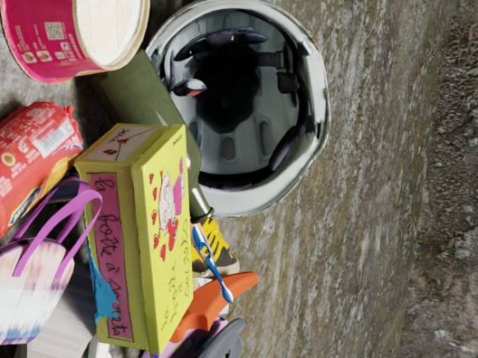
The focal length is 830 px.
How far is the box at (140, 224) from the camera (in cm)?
88.3
